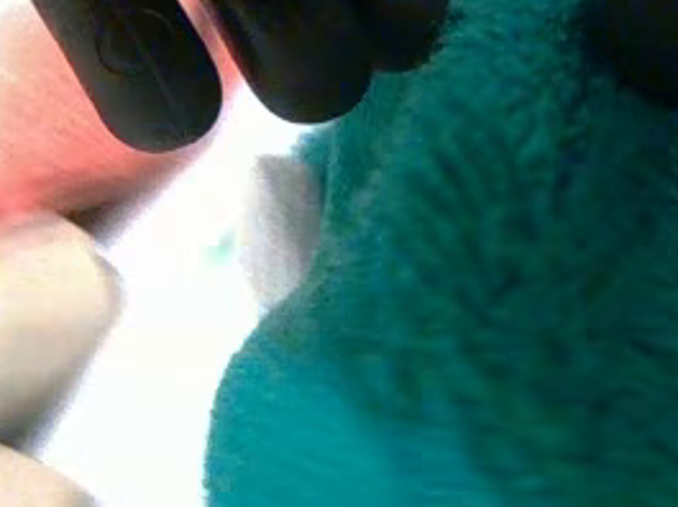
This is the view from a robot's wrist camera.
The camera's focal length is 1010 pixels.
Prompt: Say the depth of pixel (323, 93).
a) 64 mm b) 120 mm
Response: b) 120 mm

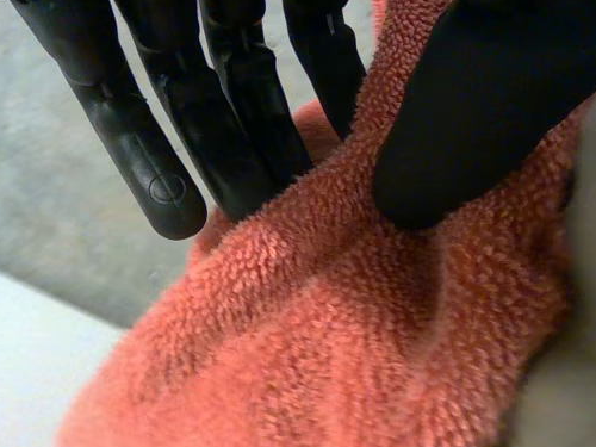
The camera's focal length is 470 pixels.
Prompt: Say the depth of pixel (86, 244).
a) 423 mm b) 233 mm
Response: a) 423 mm

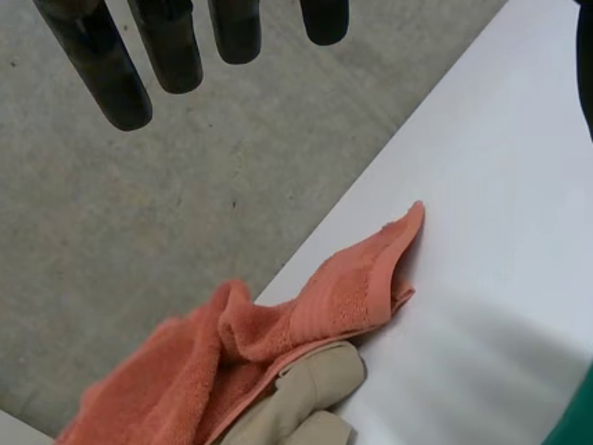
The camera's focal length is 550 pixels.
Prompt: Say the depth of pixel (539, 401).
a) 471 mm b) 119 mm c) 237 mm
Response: c) 237 mm

